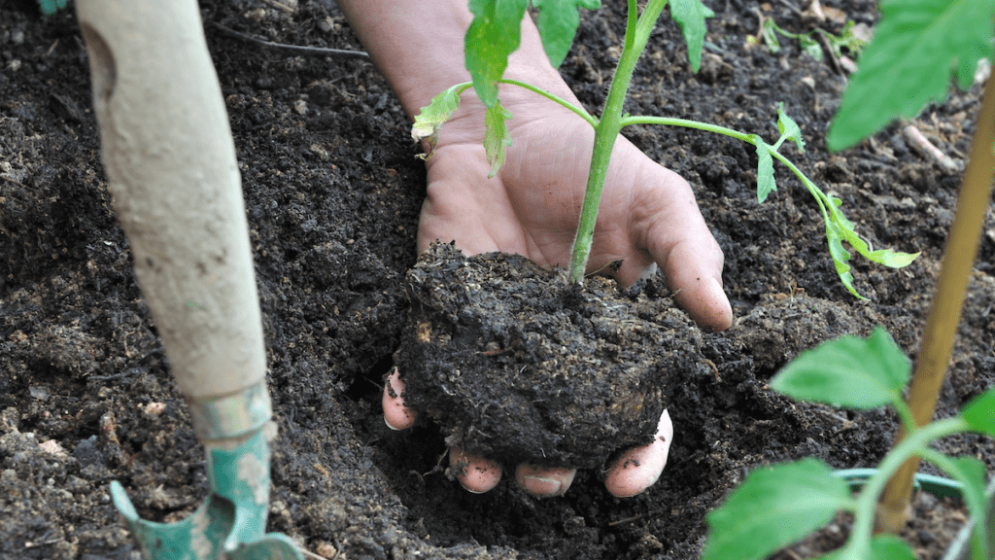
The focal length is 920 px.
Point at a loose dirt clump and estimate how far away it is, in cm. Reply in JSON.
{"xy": [540, 357], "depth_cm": 26.9}
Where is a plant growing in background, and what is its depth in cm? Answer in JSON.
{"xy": [810, 40], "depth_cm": 46.2}
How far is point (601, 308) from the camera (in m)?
0.286
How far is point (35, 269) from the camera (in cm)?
29.1
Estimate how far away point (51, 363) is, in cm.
26.5
